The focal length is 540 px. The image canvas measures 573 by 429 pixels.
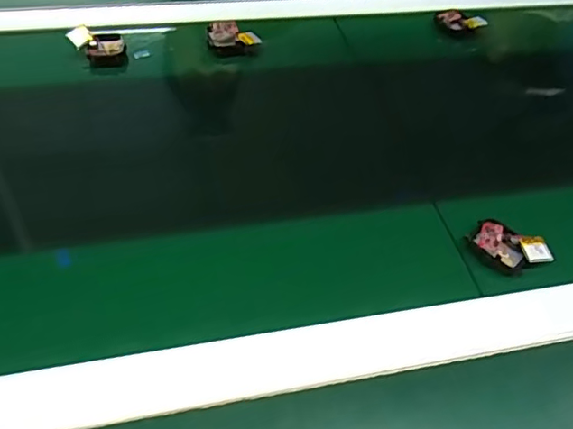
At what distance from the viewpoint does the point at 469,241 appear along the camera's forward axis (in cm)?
41.2

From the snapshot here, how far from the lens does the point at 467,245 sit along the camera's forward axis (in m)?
0.413

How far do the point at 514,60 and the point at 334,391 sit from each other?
1.190 meters

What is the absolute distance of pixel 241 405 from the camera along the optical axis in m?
0.319

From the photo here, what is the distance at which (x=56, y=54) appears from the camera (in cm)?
59.2

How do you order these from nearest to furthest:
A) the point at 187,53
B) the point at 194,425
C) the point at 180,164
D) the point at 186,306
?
the point at 194,425 < the point at 186,306 < the point at 187,53 < the point at 180,164

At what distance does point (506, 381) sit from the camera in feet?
1.107

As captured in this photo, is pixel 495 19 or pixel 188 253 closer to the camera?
pixel 188 253

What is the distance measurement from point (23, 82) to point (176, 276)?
342 millimetres

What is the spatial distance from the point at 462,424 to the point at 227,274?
0.662 ft

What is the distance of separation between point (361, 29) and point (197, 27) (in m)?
0.195

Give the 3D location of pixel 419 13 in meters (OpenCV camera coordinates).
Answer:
(0.159, -0.242, 0.646)

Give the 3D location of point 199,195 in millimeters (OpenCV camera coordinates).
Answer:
(-196, -44, 1222)

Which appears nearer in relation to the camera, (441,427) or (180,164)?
(441,427)

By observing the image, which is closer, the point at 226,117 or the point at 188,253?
the point at 188,253

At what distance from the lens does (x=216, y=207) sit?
1265 millimetres

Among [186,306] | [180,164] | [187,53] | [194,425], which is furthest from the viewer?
[180,164]

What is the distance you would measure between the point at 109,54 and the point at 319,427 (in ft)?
1.392

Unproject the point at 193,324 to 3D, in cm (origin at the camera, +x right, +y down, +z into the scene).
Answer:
(-7.2, 8.5, 41.6)

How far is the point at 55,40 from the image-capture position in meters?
0.584

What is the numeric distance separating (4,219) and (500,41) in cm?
112.5

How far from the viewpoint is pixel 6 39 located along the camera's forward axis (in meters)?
0.575

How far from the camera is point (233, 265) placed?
0.433m
